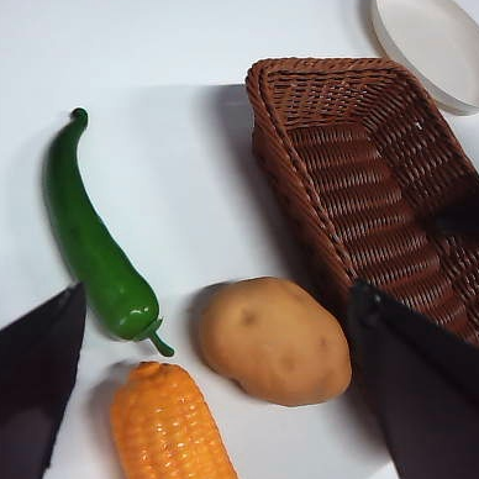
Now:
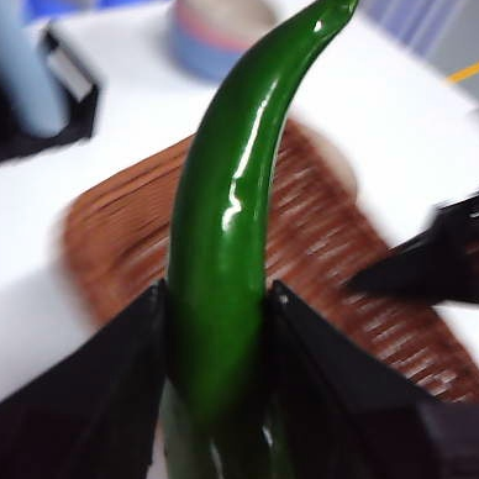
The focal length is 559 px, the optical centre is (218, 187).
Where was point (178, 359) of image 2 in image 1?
moved
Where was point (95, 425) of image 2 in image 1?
on the gripper
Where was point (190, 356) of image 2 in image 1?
moved
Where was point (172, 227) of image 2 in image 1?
moved
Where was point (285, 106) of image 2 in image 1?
moved
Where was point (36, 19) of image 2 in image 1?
out of view
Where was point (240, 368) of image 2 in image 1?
moved
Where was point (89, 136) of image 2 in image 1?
out of view
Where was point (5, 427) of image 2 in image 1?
on the gripper
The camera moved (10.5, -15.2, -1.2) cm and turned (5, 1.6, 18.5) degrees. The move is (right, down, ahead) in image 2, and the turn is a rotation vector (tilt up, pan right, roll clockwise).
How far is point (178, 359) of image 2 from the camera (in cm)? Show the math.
Match in image 1: it moved, so can't triangulate
Estimated depth ≈ 11.7 cm
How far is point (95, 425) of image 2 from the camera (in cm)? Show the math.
Match in image 1: it moves with the camera, so can't triangulate
Estimated depth ≈ 7.7 cm
